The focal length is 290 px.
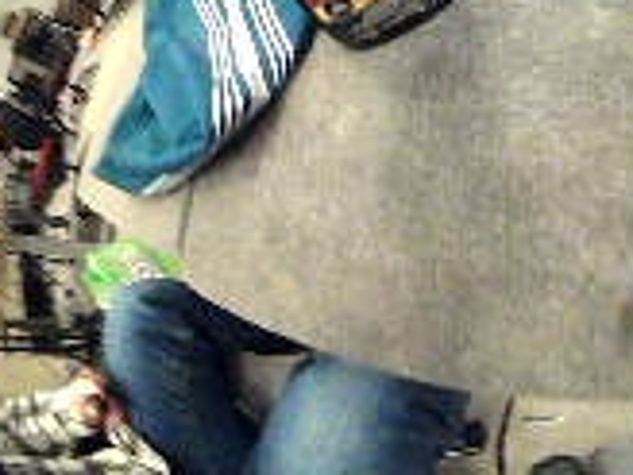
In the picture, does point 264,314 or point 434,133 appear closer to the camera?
point 434,133

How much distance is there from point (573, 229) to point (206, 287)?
0.250 metres

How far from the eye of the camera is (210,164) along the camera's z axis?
0.238 metres

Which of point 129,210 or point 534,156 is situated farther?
point 129,210

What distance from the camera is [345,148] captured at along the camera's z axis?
0.565 feet

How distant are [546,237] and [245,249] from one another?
7.45 inches

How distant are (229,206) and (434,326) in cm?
16.5

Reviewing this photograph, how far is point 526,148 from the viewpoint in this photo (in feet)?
0.380

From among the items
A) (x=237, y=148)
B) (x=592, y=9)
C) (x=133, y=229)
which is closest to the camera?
(x=592, y=9)

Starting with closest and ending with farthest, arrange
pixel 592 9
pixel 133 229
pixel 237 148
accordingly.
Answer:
1. pixel 592 9
2. pixel 237 148
3. pixel 133 229

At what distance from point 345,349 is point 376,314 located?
0.100ft

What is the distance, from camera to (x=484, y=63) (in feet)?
0.411

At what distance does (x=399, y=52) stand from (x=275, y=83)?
8.8 centimetres

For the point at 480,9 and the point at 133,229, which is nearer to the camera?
the point at 480,9

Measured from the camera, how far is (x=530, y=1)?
0.345 feet

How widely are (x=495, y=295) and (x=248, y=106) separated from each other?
19.0 cm

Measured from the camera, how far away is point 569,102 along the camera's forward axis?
10.1 cm

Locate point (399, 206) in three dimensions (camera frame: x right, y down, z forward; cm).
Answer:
(4.5, -1.6, 15.4)

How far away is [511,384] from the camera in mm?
123

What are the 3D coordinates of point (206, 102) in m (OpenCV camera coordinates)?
(-0.078, -0.086, 0.181)

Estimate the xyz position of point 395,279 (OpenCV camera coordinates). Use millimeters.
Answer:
(42, 24, 156)

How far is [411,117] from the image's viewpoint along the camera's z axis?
0.150 m

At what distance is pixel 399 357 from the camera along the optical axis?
0.155m
